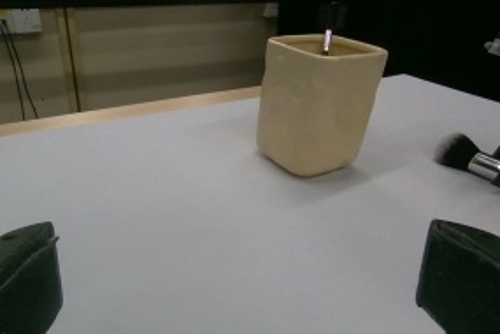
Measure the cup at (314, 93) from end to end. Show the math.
Physical size ≈ 14.5 cm
Edge pixels: (291, 172), (334, 27)
Apparent size = √((334 - 291)² + (172 - 27)²) = 151 px
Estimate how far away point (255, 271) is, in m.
0.249
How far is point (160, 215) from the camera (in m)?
0.297
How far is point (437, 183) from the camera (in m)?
0.356
